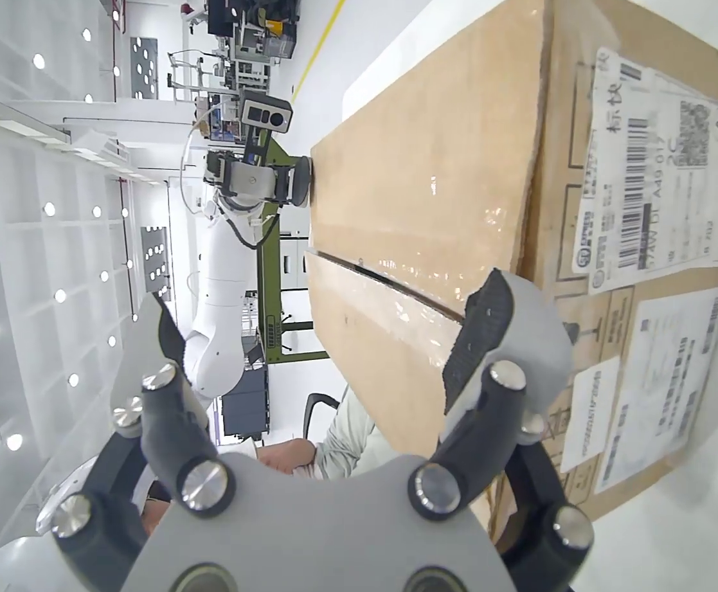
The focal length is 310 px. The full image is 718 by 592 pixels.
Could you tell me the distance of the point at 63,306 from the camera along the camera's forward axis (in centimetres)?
456.6

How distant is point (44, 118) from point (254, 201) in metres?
6.134

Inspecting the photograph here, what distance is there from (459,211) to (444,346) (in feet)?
0.198

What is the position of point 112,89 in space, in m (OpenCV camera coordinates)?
(-4.595, -3.846, 4.843)

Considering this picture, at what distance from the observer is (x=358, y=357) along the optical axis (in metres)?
0.249

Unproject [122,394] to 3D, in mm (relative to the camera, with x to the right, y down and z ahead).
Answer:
(-63, 27, 77)

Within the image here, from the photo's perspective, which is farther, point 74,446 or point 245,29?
point 74,446

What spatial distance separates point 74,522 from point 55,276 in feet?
21.583

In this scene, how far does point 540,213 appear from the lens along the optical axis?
0.327ft

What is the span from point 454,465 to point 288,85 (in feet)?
15.881

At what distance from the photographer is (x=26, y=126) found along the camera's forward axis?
10.911 ft

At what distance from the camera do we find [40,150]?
402.5cm

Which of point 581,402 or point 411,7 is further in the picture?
point 411,7

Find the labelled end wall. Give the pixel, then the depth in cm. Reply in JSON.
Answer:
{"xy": [658, 185], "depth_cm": 11.7}

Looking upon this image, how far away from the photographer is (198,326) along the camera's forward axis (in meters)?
0.520

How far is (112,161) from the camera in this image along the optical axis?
16.529 feet

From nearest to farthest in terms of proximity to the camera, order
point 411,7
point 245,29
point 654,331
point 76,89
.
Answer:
point 654,331 → point 411,7 → point 245,29 → point 76,89

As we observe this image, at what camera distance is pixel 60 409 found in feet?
14.390
